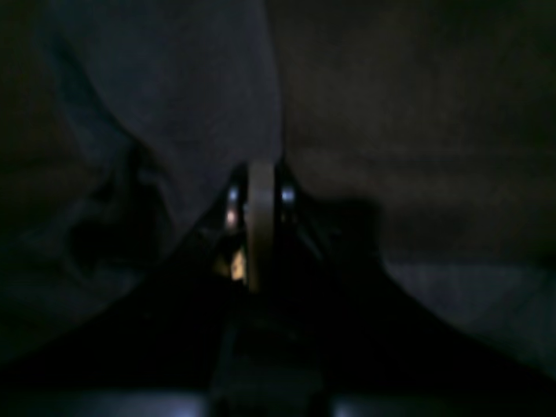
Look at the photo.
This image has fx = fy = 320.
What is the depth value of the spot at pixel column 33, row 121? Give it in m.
0.122 m
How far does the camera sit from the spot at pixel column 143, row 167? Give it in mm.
118 mm
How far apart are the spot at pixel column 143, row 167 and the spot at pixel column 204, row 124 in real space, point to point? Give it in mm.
28 mm
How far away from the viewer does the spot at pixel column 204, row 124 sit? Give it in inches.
4.5 in
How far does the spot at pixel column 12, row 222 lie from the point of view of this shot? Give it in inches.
5.0 in
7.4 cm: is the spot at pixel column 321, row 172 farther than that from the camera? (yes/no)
Yes
